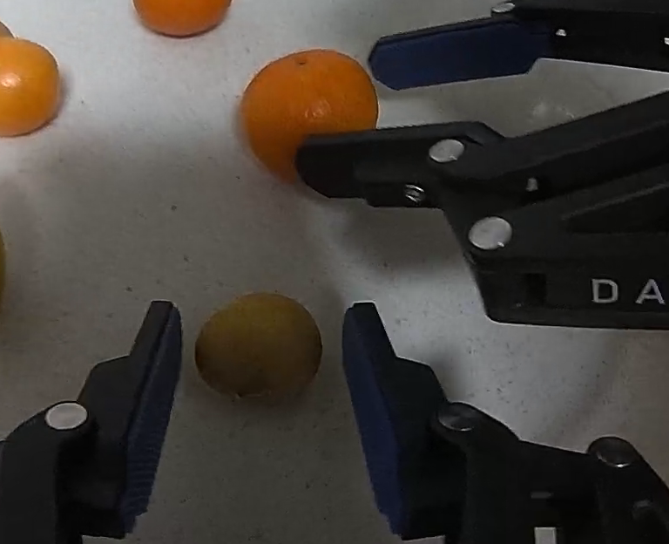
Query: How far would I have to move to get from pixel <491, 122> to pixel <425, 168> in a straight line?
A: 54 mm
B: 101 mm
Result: B
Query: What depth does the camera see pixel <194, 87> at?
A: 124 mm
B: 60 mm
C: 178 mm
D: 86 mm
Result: C
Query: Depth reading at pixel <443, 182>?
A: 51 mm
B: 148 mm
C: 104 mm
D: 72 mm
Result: C
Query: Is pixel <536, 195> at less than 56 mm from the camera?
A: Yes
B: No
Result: B
